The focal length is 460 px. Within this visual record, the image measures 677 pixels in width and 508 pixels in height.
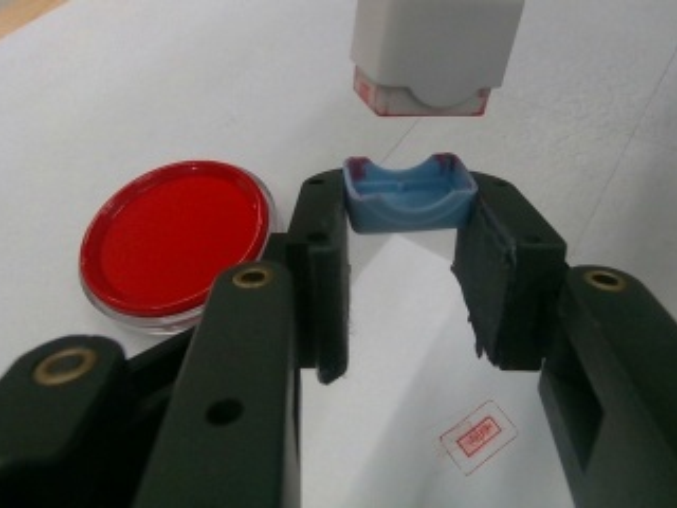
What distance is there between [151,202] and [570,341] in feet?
0.58

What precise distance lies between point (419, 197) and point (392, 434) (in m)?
0.09

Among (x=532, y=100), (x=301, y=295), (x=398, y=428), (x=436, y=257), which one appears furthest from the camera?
(x=532, y=100)

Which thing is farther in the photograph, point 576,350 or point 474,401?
point 474,401

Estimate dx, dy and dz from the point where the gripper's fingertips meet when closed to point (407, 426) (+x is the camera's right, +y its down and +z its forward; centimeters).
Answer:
(1.0, 6.0, 4.0)

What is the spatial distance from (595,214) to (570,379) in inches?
5.01

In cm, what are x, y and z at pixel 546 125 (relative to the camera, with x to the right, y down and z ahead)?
(10.1, -6.2, 21.5)

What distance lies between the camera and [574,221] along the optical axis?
7.15 inches

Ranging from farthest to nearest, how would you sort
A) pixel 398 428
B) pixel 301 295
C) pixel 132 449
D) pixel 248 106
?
1. pixel 248 106
2. pixel 398 428
3. pixel 301 295
4. pixel 132 449

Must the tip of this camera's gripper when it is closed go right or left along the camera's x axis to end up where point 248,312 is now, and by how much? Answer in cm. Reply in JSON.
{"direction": "left", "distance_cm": 2.6}

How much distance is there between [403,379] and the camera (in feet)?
0.51

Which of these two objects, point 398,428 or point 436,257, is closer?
point 398,428

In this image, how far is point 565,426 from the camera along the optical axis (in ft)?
0.24

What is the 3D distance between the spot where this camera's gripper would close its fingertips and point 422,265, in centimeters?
7.7

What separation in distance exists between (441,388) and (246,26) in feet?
0.85

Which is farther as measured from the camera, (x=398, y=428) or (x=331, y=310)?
(x=398, y=428)

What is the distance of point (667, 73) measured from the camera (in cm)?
22.5

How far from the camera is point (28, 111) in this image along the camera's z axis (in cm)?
27.7

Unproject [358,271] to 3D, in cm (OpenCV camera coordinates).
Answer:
(0.8, 0.7, 18.3)

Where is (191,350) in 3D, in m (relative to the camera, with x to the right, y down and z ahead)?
(-0.020, 0.013, 0.064)

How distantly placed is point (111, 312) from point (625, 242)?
198 millimetres

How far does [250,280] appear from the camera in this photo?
0.08 m

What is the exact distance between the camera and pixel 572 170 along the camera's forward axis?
19.7cm

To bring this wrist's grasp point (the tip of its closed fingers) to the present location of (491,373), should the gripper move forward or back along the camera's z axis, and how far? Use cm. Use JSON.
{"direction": "forward", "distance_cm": 4.5}

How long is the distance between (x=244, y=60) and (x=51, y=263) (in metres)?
0.15

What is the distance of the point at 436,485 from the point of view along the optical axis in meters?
0.14

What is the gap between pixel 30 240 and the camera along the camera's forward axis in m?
0.22
